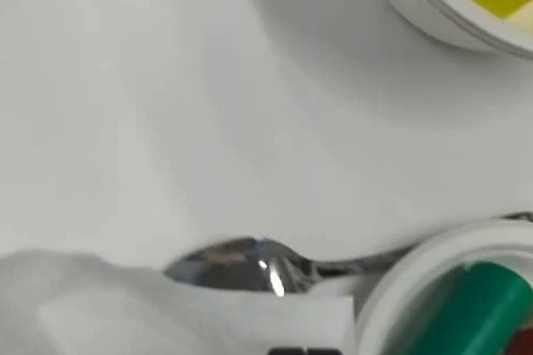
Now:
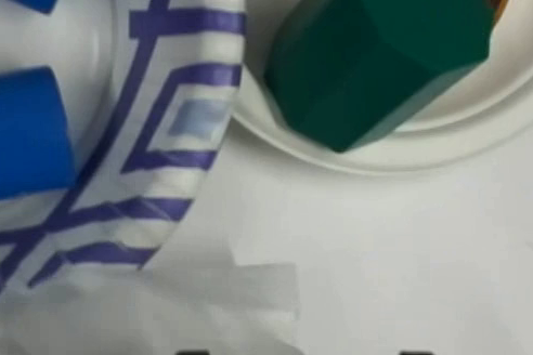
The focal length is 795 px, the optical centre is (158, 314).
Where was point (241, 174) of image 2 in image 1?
out of view
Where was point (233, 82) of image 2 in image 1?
out of view
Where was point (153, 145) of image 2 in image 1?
out of view
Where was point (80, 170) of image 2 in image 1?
out of view
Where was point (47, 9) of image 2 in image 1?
out of view
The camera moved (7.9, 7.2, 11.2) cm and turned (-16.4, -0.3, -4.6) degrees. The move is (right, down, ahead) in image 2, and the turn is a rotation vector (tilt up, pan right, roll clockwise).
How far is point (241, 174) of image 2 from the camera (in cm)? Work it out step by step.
Same point in image 1: out of view, so can't triangulate
Depth by eye ≈ 22.6 cm
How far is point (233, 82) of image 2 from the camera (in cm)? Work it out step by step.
Same point in image 1: out of view, so can't triangulate
Depth by eye ≈ 18.1 cm
